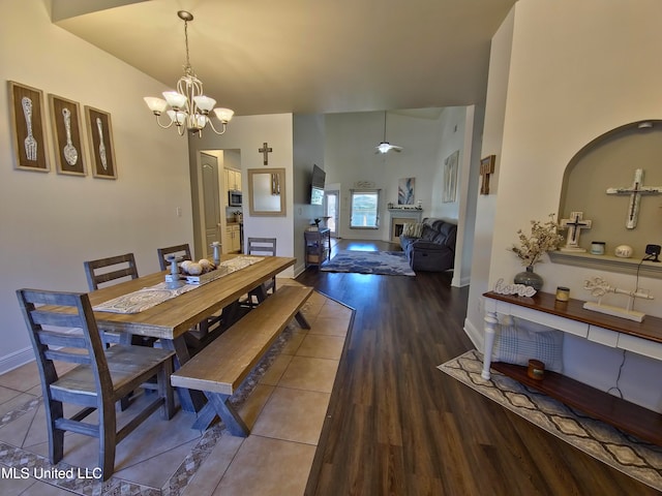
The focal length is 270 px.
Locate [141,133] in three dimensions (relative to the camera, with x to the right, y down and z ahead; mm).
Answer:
(-2108, -1269, 3027)

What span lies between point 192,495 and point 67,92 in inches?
122

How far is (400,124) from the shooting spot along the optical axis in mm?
9438

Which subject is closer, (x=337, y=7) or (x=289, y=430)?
(x=289, y=430)

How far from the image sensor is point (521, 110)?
1.97 meters

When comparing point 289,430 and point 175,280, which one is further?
point 175,280

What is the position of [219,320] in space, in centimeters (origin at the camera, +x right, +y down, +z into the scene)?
(-114, 75, 279)

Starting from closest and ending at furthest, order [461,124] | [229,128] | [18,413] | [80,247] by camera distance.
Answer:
[18,413]
[80,247]
[229,128]
[461,124]

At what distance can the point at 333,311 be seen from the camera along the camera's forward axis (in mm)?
3270

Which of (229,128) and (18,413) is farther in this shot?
(229,128)

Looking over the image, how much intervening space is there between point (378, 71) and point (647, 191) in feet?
8.16

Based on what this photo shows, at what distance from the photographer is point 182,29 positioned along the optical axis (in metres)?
2.28

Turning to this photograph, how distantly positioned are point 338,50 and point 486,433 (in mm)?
3205

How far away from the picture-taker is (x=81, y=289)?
2531 mm

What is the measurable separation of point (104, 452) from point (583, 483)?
2.22 m

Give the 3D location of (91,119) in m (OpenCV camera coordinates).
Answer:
(-2.20, -1.18, 2.50)

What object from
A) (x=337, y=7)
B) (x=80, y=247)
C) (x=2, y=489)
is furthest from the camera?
(x=80, y=247)

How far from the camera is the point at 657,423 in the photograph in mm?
1488

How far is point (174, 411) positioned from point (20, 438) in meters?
0.74

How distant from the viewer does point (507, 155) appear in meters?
2.06

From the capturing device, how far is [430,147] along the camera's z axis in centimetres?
905

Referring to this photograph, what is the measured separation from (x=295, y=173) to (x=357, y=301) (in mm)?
2459

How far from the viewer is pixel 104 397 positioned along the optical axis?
1183 mm
